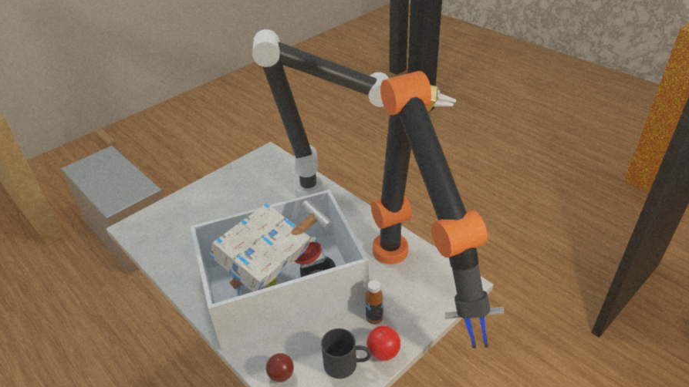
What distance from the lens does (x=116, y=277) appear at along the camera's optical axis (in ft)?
8.550

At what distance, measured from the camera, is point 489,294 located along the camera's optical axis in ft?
7.999

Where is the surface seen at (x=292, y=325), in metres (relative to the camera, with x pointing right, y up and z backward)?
(-0.133, -0.342, -1.420)

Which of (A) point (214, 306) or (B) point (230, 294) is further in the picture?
(B) point (230, 294)

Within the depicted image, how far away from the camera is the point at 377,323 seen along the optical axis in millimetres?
1425

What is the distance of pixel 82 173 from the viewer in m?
2.638

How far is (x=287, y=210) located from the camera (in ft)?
5.139

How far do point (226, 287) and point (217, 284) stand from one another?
27 millimetres

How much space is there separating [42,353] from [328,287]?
1593 millimetres

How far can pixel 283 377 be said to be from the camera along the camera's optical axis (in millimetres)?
1274

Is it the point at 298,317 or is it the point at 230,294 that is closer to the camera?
the point at 298,317

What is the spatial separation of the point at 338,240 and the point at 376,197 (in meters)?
1.389

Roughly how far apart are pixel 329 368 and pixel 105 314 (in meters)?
1.549

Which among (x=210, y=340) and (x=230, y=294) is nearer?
(x=210, y=340)

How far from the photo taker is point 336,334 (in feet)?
4.347

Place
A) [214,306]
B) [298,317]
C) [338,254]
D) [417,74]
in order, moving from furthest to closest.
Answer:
[338,254] > [298,317] > [214,306] > [417,74]

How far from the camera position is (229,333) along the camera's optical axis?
4.435 feet

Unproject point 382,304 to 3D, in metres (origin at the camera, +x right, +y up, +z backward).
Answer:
(0.096, -0.280, -1.391)

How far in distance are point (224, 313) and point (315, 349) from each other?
0.248 meters

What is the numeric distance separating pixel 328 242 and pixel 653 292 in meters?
1.619

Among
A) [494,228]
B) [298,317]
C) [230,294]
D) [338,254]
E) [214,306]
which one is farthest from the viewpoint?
[494,228]

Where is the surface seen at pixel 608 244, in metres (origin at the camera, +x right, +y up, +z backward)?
(1.266, -0.246, -2.640)

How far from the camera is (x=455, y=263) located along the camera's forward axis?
3.769 feet
